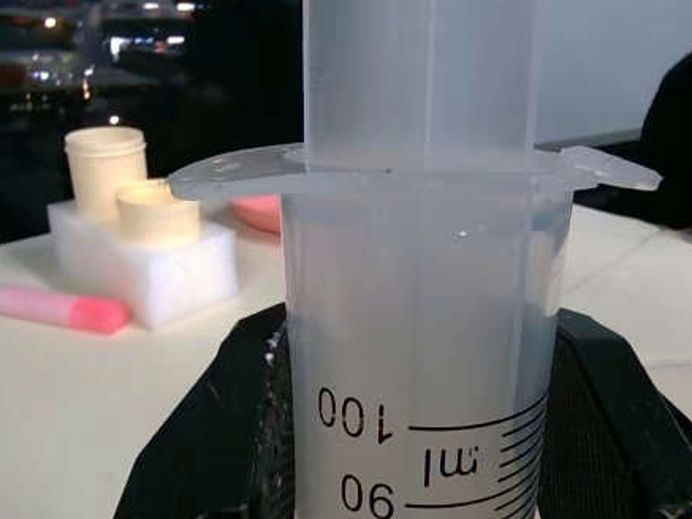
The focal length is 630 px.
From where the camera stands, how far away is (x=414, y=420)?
7.2 cm

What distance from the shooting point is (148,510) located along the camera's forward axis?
6.0cm

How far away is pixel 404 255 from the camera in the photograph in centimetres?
6.9

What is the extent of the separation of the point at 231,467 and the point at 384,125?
0.135 ft

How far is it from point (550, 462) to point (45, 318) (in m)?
0.470

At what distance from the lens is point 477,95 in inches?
2.80

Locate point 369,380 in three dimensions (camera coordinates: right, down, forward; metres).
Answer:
(0.003, 0.014, 0.073)

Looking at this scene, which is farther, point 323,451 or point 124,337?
point 124,337

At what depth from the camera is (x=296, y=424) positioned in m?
0.082

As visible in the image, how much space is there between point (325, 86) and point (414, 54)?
11mm

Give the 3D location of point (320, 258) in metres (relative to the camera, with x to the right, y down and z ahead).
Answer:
(-0.003, 0.000, 0.074)

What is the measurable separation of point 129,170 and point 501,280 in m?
0.458

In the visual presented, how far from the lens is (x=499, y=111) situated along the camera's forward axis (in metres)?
0.072

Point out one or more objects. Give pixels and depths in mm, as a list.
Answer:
- marked barrel [422,366]: 71 mm

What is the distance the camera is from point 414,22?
0.225 feet

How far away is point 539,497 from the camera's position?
0.278 feet
